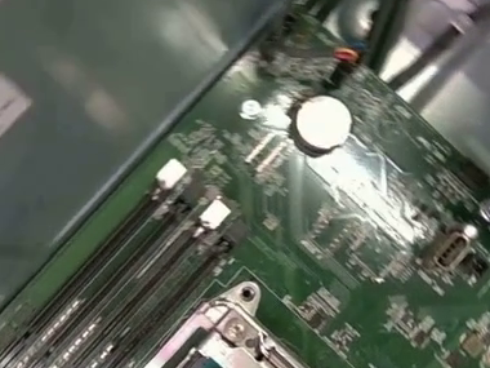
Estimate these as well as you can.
(1) Can I get the width of the round coin battery?
Solution: ~2.1 centimeters.
(2) depth of the round coin battery
Solution: ~18.9 centimeters.
